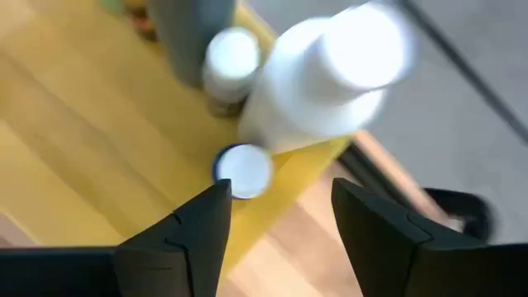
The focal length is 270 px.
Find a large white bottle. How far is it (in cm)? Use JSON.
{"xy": [340, 56], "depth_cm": 7.9}
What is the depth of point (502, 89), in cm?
132.1
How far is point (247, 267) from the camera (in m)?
0.23
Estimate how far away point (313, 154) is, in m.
0.19
